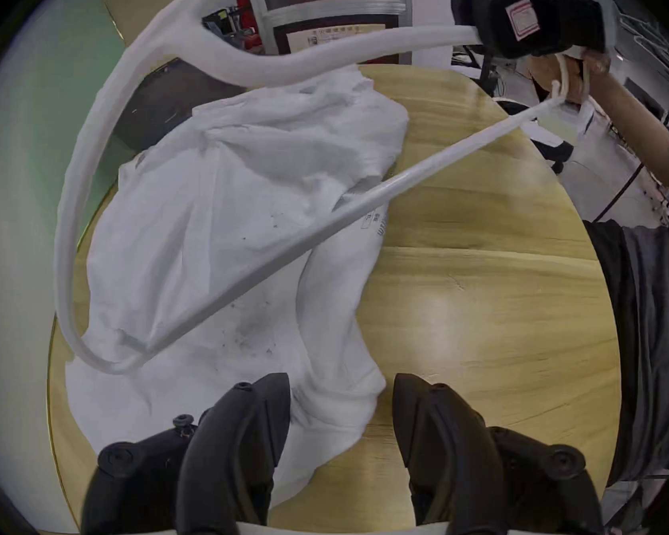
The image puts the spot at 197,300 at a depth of 138 mm.
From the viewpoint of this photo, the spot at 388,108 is 234 mm away.
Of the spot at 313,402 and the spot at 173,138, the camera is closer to the spot at 313,402.
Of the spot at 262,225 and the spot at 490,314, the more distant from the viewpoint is the spot at 262,225.
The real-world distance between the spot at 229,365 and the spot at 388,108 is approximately 311 mm.
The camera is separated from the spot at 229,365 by 120 mm.
